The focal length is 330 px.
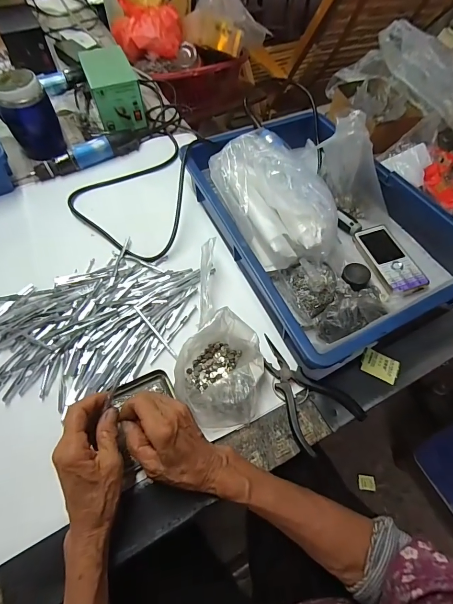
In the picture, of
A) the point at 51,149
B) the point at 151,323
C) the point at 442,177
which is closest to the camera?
the point at 151,323

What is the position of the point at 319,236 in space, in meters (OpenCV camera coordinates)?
(0.127, -0.090, 0.452)

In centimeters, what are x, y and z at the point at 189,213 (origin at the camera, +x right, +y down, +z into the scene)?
(-6.5, -15.6, 57.7)

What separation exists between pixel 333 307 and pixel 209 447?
23.3cm

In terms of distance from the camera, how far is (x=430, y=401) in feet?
3.21

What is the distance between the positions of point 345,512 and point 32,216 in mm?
638

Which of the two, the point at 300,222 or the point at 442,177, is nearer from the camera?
the point at 300,222

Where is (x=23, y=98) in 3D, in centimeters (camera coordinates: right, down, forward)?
(-36.1, -36.2, 58.5)

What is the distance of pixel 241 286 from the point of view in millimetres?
504

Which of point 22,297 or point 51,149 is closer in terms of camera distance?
point 22,297

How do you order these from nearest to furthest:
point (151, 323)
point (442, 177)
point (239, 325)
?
point (239, 325) → point (151, 323) → point (442, 177)

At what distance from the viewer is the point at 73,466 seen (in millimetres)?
283

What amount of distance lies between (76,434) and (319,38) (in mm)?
1376

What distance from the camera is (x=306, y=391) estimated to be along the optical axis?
41.2cm

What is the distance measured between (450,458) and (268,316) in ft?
2.63

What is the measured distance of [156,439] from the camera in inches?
11.94

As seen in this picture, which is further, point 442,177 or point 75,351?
point 442,177

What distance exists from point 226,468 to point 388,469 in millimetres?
876

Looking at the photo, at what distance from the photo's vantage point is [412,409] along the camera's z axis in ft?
3.29

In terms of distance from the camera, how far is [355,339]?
0.38m

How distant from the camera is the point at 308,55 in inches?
46.80

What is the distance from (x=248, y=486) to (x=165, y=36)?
0.99 m

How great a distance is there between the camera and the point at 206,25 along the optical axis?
830 mm
